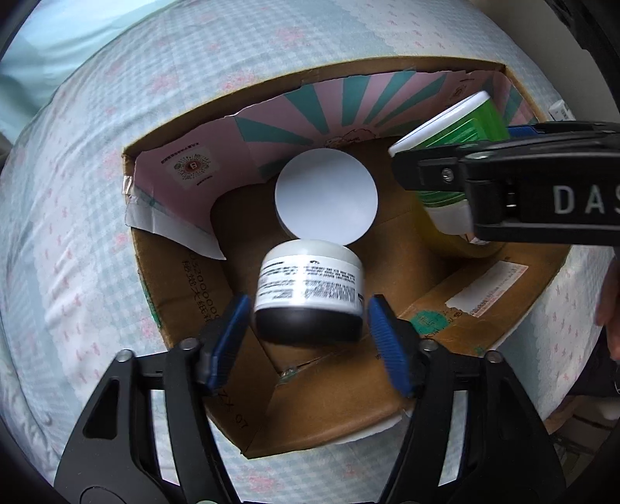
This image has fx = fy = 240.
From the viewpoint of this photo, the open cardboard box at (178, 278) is 11.0 centimetres away.
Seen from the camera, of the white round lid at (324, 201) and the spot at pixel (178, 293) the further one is the white round lid at (324, 201).
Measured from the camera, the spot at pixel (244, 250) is 18.2 centimetres away.
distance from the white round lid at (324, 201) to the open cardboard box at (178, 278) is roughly 9.9 centimetres
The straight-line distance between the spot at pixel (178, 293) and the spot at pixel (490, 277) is 20.2 centimetres.
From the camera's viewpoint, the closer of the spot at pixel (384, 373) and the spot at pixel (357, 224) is the spot at pixel (384, 373).
